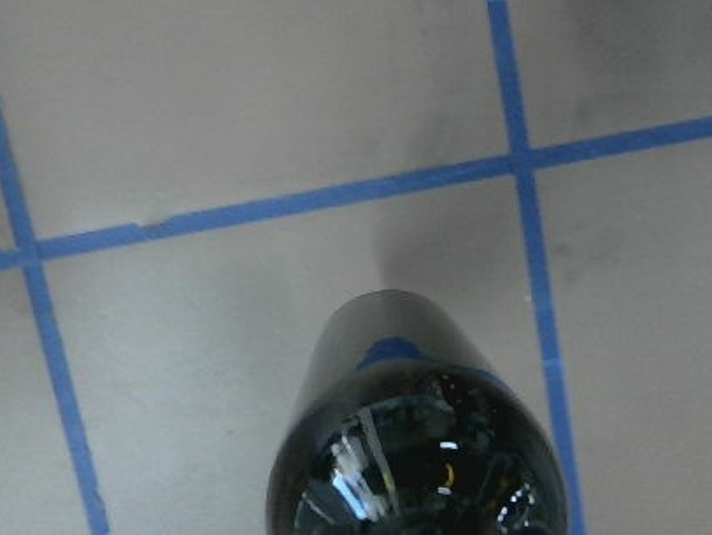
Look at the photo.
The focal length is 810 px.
Could you estimate how far point x=142, y=53 is from the camera (metres)? Tell me briefly.
Roughly 0.382 m from the viewpoint.

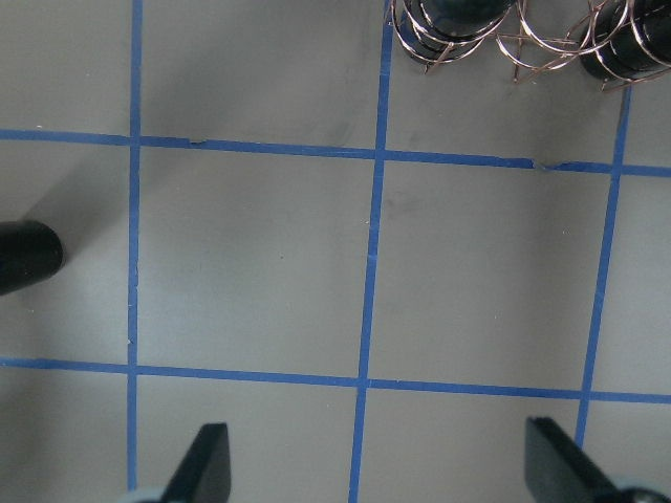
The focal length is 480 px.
Could you estimate how far point x=452, y=101 is from the camera (metres)? Tell me briefly.
Roughly 0.475 m from the viewpoint.

